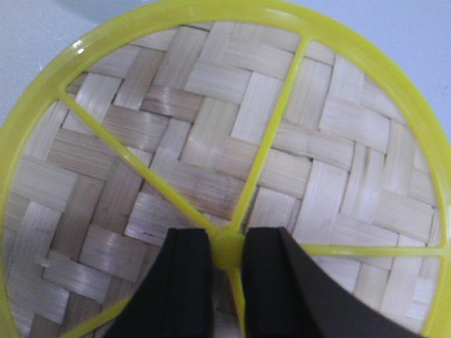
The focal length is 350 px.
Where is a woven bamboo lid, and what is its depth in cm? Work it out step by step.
Location: (188, 95)
Edges: (13, 180), (429, 174)
Apparent span = sqrt((429 - 13)^2 + (180 - 174)^2) = 416 px
Real span ≈ 18.6 cm
Distance = focal length * real span / apparent span = 350 * 18.6 / 416 = 15.6 cm
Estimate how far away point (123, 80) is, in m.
0.163
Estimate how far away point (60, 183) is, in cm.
15.0
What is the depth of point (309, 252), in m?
0.139
